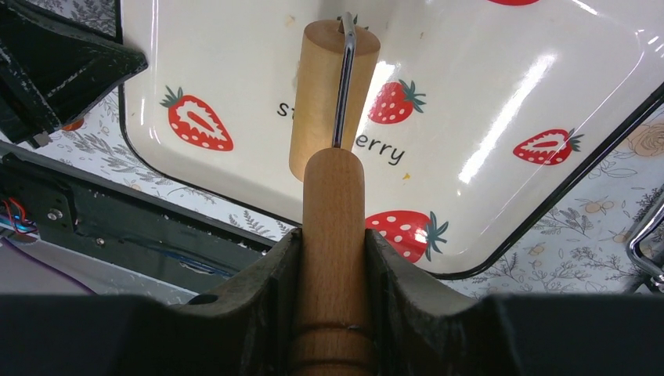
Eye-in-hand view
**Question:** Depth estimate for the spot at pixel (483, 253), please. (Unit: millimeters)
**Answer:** about 332 millimeters

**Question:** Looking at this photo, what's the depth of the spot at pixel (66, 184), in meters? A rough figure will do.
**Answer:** about 0.36 meters

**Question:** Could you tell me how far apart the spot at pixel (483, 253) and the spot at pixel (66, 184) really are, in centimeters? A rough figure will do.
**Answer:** about 44 centimeters

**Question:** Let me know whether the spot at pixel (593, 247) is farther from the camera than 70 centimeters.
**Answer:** no

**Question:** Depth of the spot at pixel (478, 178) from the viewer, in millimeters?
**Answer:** about 282 millimeters

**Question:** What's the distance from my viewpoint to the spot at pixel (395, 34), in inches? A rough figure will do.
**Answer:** about 9 inches

